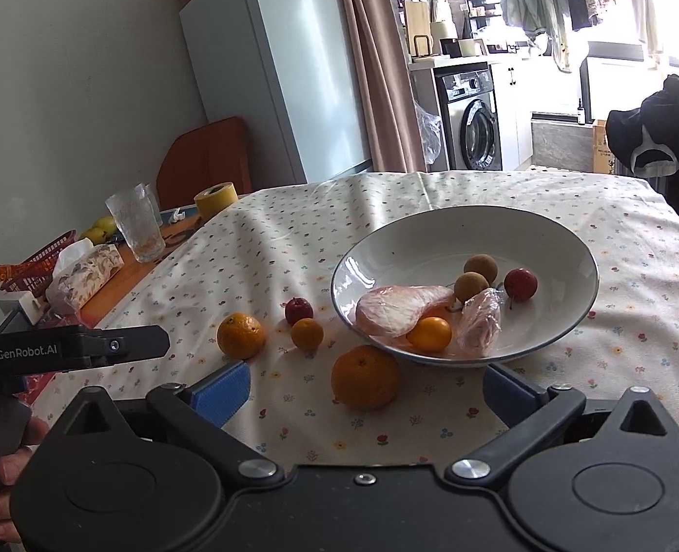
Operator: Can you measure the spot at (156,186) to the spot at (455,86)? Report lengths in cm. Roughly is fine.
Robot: Approx. 145 centimetres
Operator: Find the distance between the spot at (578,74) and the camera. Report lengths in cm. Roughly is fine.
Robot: Approx. 190 centimetres
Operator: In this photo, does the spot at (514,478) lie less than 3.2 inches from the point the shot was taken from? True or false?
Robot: True
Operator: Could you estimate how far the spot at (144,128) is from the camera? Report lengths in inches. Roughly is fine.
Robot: Approx. 47 inches
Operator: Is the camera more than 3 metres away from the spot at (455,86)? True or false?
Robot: False
